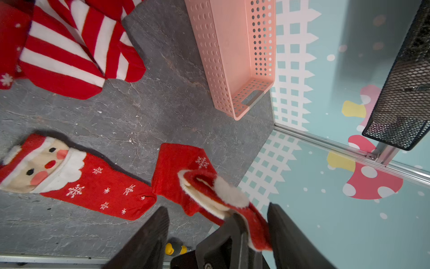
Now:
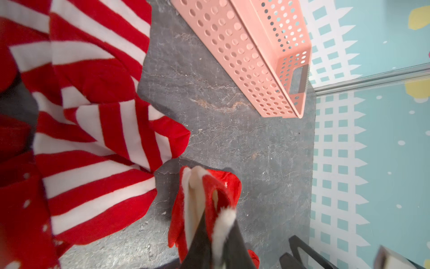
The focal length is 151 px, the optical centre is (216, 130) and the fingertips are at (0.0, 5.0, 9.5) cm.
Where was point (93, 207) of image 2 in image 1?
[52, 64]
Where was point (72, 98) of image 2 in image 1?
out of view
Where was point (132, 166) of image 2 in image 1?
[93, 61]
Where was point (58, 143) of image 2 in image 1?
[52, 11]
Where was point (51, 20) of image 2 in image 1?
out of view
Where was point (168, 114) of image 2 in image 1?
[138, 50]
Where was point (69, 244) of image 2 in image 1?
[24, 75]
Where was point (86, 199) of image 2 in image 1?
[51, 55]
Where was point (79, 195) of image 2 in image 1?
[47, 49]
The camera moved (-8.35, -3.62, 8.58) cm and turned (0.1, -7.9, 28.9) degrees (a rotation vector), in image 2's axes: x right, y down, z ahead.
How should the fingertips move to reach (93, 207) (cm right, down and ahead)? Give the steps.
In image 1: (52, 64)
Lens distortion: small, but non-square pixels can throw off triangulation
Depth ≈ 12.8 cm
Right of the camera ≈ -10.5 cm
Down from the camera ≈ 6.1 cm
From the fingertips = (right, down, depth) − fingertips = (-10.5, 6.1, 12.8) − (0.0, 5.0, 9.5) = (-10.5, 1.1, 3.3) cm
If I closed now, would that point be between the fingertips? no
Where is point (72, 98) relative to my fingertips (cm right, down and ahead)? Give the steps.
In image 1: out of view, so can't triangulate
Depth ≈ 12.2 cm
Right of the camera = (x − centre x) × depth / focal length = (72 − 216) × 12.2 / 151 = -11.6 cm
Down from the camera = (y − centre y) × depth / focal length = (98 − 130) × 12.2 / 151 = -2.6 cm
From the fingertips = (right, down, depth) − fingertips = (-11.6, -2.6, 12.2) − (0.0, 5.0, 9.5) = (-11.6, -7.6, 2.7) cm
If I closed now, would that point be between the fingertips? no
